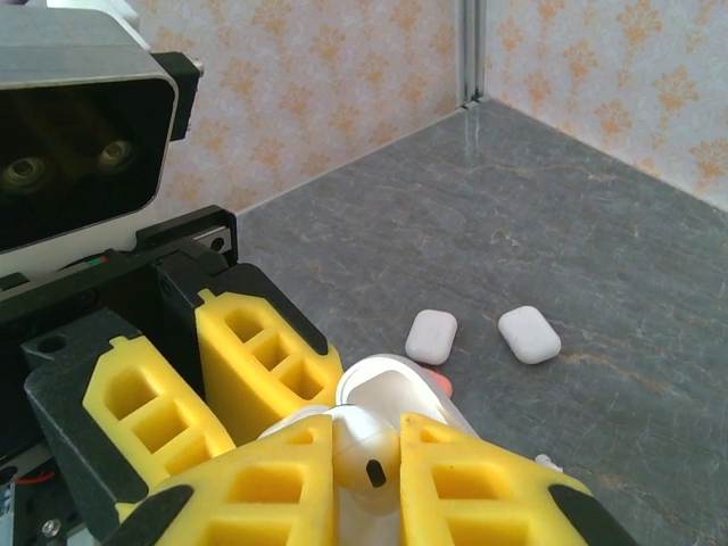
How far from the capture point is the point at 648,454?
0.35 m

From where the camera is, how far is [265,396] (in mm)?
115

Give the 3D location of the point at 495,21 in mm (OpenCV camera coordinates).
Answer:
(210, -410, 729)

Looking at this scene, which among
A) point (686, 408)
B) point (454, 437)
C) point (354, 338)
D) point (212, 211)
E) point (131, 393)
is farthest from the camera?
point (354, 338)

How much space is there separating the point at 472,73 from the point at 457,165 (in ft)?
0.83

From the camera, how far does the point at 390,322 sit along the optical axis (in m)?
0.49

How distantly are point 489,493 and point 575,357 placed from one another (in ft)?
1.30

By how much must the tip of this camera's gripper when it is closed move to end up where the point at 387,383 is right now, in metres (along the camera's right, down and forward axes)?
(0.004, -0.010, 0.006)

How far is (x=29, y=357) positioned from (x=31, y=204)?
0.04 m

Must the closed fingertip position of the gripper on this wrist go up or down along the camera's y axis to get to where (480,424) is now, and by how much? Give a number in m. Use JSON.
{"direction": "down", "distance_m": 0.103}

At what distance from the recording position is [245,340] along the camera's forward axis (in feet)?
0.43

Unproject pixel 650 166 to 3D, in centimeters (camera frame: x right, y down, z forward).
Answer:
(38.4, -14.0, 60.1)

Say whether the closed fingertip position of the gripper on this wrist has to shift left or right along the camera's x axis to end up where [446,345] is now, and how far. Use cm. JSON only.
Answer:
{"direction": "right", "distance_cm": 7.6}

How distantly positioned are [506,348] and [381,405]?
371 millimetres

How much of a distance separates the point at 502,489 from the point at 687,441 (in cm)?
38.8

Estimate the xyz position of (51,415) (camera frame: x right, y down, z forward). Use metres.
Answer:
(-0.066, 0.031, 0.092)

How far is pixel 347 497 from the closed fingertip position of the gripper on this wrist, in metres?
0.01

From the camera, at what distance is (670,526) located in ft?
1.05

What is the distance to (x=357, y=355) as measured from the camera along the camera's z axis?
46.6 centimetres

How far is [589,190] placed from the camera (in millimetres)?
578

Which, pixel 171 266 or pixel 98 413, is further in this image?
pixel 171 266

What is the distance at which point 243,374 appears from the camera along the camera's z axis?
117 mm

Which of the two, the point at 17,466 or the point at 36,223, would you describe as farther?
the point at 17,466

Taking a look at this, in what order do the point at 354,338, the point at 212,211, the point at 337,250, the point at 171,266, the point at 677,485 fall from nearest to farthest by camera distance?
the point at 171,266 → the point at 212,211 → the point at 677,485 → the point at 354,338 → the point at 337,250

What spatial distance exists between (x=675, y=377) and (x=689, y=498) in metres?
0.10

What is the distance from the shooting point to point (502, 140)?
69.1cm

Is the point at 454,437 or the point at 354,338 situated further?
the point at 354,338
